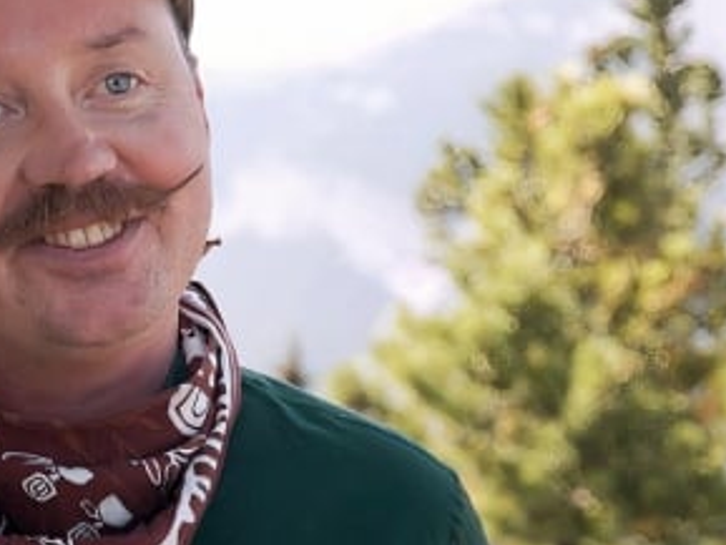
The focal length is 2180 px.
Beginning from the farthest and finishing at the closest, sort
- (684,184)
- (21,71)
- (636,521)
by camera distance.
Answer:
(684,184)
(636,521)
(21,71)

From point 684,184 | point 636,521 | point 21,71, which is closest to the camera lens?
point 21,71

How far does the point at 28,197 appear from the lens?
117cm

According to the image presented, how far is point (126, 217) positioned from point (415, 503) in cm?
24

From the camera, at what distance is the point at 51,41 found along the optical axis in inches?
46.8

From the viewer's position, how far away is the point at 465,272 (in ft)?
45.7

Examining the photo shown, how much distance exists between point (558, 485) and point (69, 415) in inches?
432

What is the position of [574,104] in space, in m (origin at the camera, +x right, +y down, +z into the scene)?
(1.22, -0.98, 12.88)

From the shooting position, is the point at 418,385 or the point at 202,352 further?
the point at 418,385

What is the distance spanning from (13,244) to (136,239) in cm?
7

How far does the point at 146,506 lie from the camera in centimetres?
120

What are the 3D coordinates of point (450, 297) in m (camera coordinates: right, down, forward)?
(0.58, 0.17, 14.61)

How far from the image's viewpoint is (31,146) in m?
1.18

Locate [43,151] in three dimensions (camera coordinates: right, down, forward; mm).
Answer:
(-172, -65, 1172)

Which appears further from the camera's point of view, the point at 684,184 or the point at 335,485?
the point at 684,184

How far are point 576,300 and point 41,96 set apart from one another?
41.3ft

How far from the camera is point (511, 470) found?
1192 cm

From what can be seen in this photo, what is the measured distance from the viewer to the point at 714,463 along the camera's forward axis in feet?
41.4

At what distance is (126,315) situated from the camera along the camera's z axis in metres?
1.19

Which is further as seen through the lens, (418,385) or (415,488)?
(418,385)

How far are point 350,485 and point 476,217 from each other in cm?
1271

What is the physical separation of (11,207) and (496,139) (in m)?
12.6

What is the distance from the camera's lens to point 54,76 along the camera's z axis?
1.18m
